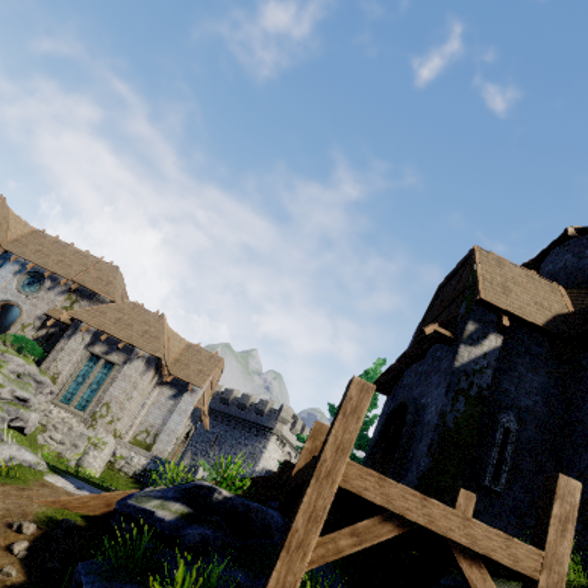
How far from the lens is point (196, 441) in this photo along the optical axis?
55939 millimetres

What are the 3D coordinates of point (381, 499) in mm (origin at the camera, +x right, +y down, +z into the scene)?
(1070, 2502, 5699)

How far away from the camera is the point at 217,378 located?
39242 millimetres

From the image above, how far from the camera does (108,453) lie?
2931 centimetres

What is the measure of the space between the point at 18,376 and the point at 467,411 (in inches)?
967

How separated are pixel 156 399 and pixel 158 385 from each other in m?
0.94

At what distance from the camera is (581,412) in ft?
35.2

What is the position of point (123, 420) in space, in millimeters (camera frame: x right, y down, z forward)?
(-10589, 8051, 30951)

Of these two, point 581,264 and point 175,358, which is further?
point 175,358

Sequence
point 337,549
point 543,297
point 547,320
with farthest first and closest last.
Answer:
1. point 543,297
2. point 547,320
3. point 337,549

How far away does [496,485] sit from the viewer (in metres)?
10.4

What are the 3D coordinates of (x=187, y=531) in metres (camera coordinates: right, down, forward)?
(-1.55, 3.50, 7.09)

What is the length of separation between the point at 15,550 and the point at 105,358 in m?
24.3

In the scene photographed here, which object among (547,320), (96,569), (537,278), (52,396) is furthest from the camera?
(52,396)

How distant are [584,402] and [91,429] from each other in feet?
89.3

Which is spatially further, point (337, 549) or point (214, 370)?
point (214, 370)

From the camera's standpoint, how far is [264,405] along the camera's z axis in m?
54.4

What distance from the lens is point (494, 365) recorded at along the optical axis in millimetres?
11565

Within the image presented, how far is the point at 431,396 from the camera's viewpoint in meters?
12.2

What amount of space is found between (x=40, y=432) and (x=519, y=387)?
27227 millimetres

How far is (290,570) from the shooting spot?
17.2 ft

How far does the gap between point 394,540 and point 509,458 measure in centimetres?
406

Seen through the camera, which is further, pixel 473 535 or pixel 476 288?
pixel 476 288
